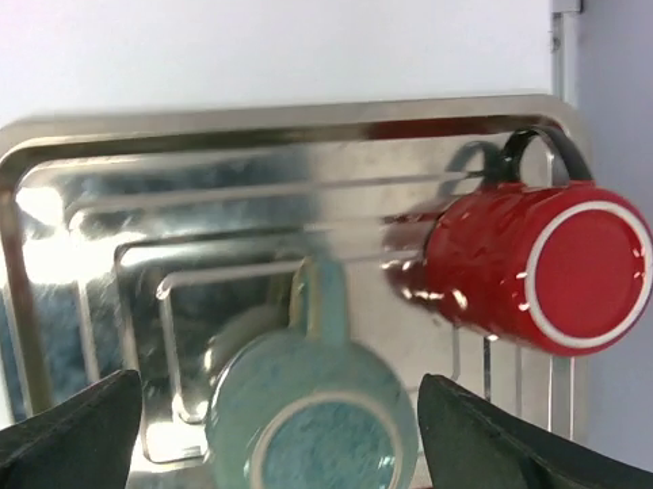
Would the gripper's fingertips need to travel 21 centimeters or less in a straight line to reach the teal mug located at (313, 453)? Reply YES or NO.
Answer: YES.
To bring the metal tray located at (64, 235) to the teal mug located at (313, 453), is the motion to the right or to the left in the image?
Answer: right
Picture-wise, does getting the teal mug located at (313, 453) to the red mug located at (537, 268) require moving it down or up?
Answer: up
In the image, should the metal tray located at (64, 235) move up or down to reach the teal mug located at (313, 453)?
Answer: down
